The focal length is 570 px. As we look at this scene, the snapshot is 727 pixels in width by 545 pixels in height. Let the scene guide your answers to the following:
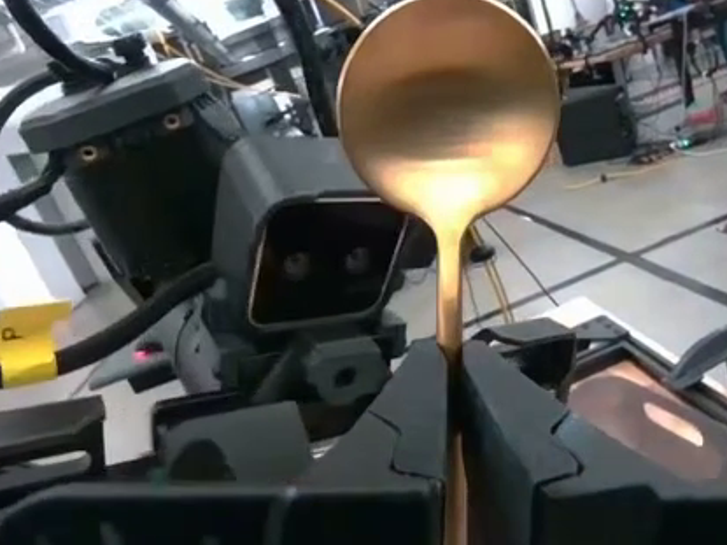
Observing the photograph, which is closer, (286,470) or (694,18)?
(286,470)

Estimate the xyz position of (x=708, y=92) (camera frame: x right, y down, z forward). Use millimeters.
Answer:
(2846, -1488, 4410)

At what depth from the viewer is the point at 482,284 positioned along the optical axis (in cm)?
314.5

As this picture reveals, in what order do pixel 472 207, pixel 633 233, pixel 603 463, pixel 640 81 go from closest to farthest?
pixel 603 463, pixel 472 207, pixel 633 233, pixel 640 81

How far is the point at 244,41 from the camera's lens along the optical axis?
4651mm

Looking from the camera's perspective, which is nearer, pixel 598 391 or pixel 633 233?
pixel 598 391

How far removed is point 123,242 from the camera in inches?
7.97

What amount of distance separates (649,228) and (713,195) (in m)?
0.50

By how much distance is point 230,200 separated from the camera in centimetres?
17.6

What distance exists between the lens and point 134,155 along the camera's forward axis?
0.19m

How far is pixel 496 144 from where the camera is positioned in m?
0.10

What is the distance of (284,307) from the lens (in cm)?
17.2

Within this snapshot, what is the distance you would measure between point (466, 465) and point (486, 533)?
0.039ft

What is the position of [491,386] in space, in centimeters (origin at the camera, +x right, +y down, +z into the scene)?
(1.9, 1.7, 8.4)

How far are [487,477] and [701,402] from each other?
515mm

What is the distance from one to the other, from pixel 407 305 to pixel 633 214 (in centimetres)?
150.3

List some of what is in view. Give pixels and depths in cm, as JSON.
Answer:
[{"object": "gold spoon", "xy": [449, 95], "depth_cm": 10.2}]

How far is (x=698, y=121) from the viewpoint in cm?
420.1
